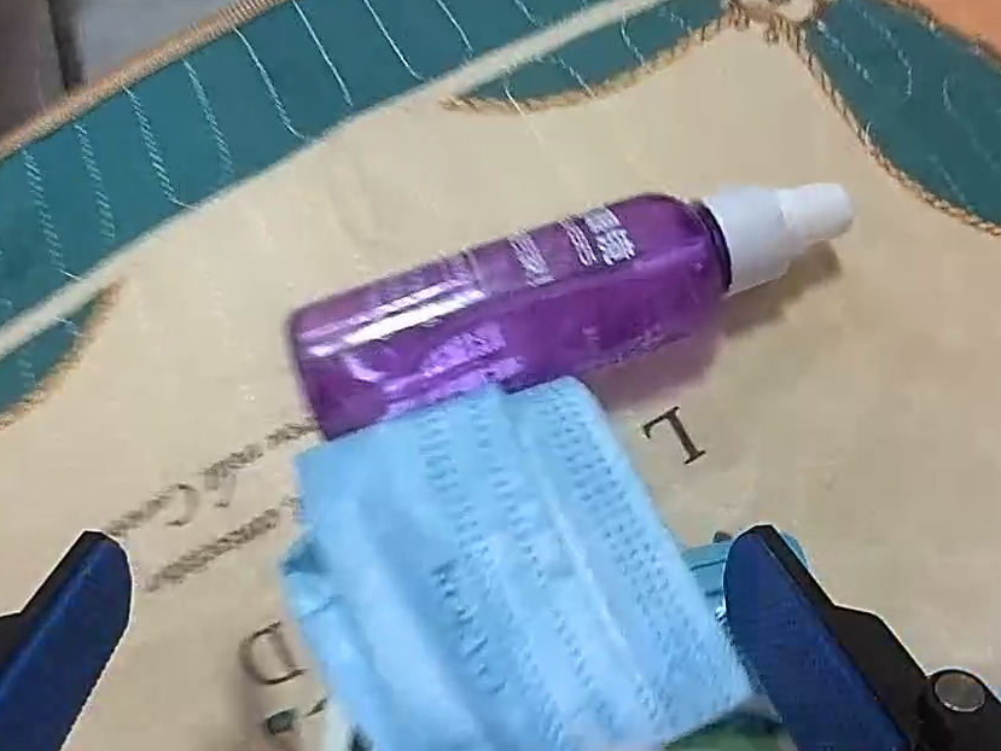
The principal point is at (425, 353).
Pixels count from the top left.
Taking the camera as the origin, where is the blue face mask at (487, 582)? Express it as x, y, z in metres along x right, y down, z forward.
(0.010, 0.039, 0.113)

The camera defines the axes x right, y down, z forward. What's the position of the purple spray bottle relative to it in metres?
(0.030, -0.008, 0.138)

